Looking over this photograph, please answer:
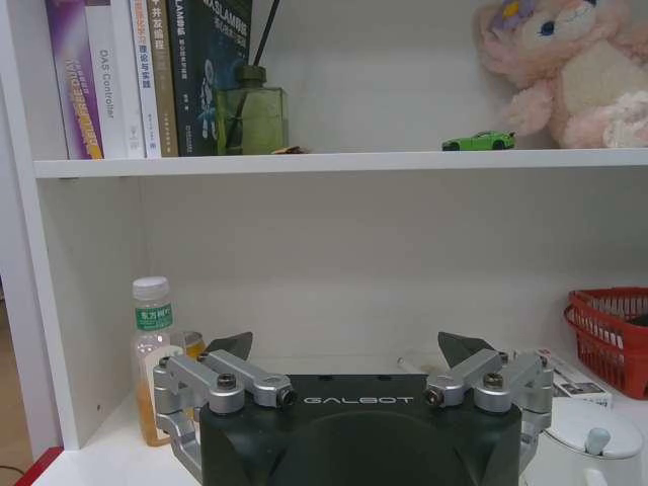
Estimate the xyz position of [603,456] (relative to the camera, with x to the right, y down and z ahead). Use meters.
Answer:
(0.231, 0.172, 0.328)

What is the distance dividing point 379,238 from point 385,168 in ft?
0.88

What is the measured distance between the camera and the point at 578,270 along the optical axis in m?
0.69

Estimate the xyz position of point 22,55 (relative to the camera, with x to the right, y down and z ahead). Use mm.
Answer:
(-310, -199, 405)

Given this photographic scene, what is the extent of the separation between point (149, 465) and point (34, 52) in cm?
47.4

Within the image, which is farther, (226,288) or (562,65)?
(226,288)

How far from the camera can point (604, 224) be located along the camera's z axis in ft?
2.21

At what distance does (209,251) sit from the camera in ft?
2.23

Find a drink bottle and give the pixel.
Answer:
(153, 354)

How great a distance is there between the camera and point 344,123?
0.64 metres

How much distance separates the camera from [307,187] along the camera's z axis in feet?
2.16

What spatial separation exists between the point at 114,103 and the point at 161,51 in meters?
0.08

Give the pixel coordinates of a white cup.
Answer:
[582,446]

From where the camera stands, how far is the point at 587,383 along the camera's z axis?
564 millimetres

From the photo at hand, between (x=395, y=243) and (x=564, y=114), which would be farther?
(x=395, y=243)

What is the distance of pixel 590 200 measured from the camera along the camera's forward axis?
665 mm

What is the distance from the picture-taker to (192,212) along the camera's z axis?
66.5 cm

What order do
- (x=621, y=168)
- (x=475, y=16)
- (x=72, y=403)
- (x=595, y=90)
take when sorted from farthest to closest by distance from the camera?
(x=621, y=168), (x=475, y=16), (x=595, y=90), (x=72, y=403)

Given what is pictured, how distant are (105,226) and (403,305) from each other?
0.48 meters
